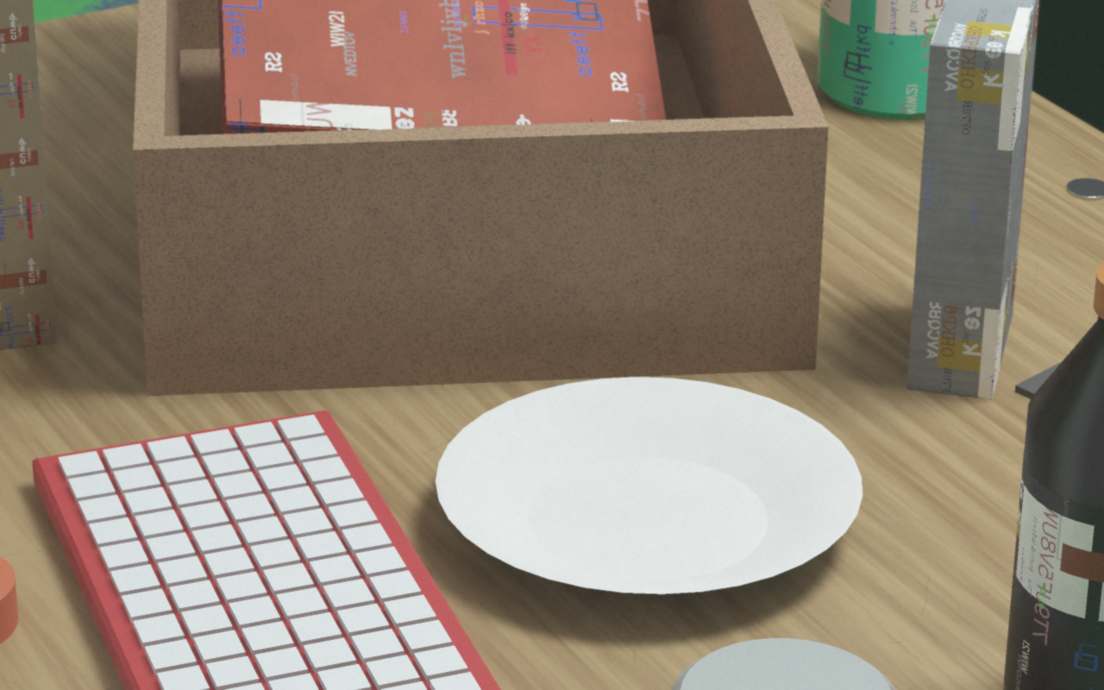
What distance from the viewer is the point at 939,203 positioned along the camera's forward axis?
1404mm

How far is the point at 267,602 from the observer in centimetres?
126.0

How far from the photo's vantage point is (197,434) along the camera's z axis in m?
1.382

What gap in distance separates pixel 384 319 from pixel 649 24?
315 millimetres

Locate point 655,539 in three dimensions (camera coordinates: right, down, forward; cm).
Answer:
(4.3, 8.0, 132.8)

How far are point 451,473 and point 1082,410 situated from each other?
1.000 ft

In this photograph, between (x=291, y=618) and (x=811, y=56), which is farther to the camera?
(x=811, y=56)

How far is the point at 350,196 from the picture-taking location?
1.403 meters

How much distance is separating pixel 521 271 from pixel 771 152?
0.399 ft

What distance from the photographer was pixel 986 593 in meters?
1.301

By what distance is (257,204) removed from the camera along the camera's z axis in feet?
4.597

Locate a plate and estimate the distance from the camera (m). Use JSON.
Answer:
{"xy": [649, 485], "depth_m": 1.367}

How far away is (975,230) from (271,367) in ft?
1.035

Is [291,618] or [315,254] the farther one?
[315,254]

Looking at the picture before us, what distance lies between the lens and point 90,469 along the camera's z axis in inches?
53.10

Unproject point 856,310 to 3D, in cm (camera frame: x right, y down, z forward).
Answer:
(14.2, -1.6, 151.8)

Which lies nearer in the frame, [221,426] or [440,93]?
[221,426]

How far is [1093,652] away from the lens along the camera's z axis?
3.844 ft
